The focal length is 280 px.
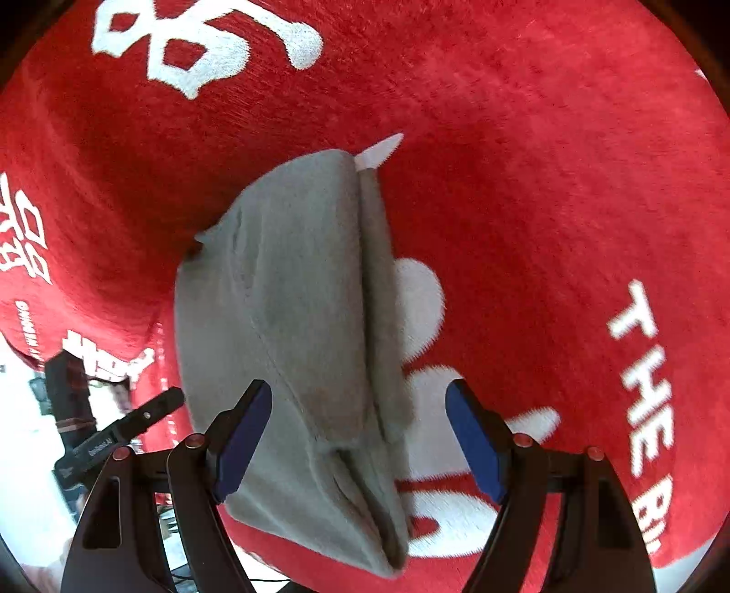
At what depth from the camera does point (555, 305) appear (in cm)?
11.0

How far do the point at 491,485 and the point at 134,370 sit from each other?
0.928 m

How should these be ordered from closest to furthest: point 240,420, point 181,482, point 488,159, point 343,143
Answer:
1. point 181,482
2. point 240,420
3. point 488,159
4. point 343,143

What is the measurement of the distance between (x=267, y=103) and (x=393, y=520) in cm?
29.3

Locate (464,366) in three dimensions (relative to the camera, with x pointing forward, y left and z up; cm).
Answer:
(13.1, -5.1, -2.8)

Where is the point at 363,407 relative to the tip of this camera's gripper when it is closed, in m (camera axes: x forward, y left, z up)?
(0.016, -0.001, -0.015)

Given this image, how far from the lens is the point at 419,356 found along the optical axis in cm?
14.4

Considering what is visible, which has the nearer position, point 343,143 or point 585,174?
point 585,174

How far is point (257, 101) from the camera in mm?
153

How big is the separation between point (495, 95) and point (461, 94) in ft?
0.076

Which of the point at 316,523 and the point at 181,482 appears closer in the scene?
the point at 181,482

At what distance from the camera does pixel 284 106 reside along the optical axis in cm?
16.7

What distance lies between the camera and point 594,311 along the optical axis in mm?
98

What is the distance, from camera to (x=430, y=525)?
0.129 m

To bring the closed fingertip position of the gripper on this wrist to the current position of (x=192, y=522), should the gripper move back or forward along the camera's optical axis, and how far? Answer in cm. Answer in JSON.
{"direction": "back", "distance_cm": 8.8}

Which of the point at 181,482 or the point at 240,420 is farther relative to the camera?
the point at 240,420

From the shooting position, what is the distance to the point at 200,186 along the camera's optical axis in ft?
0.691

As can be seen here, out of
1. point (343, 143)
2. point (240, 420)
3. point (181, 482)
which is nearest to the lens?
point (181, 482)

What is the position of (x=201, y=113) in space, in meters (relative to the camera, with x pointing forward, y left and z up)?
(0.142, 0.115, 0.142)

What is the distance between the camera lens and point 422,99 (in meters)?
0.148

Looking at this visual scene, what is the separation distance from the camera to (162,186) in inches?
7.30

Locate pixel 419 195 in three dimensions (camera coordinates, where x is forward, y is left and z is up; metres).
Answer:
(0.150, -0.034, 0.066)

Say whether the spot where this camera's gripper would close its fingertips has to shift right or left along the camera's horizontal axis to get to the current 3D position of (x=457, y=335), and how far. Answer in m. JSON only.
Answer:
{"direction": "right", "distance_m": 0.047}

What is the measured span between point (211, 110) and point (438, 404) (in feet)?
0.795

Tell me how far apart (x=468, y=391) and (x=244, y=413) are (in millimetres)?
83

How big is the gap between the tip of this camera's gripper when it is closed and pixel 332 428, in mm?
33

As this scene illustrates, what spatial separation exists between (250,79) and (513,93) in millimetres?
172
